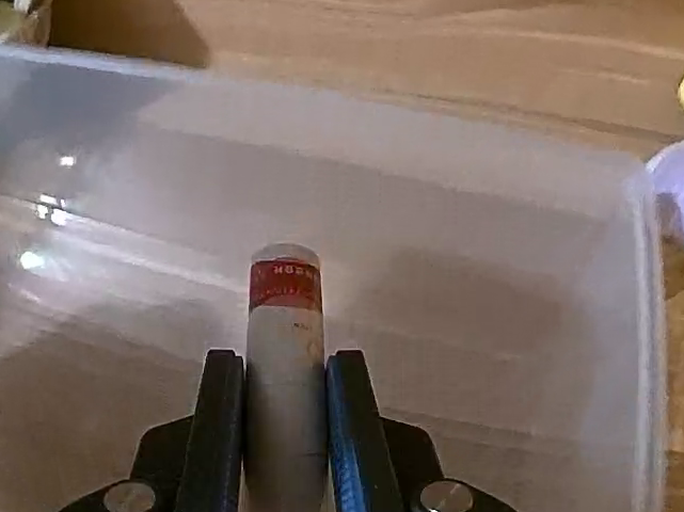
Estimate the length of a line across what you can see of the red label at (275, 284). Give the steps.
True size ≈ 1.5 cm
Edges: (250, 284), (320, 285)
Apparent size = √((320 − 250)² + (285 − 284)²) = 70 px
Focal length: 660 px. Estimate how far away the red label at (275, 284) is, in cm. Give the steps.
Depth = focal length × true size ÷ apparent size = 660 × 1.5 ÷ 70 = 14.1 cm
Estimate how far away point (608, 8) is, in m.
0.239
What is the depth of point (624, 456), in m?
0.106
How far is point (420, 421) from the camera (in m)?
0.180
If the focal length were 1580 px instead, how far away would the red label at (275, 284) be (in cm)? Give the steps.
Depth = focal length × true size ÷ apparent size = 1580 × 1.5 ÷ 70 = 33.9 cm
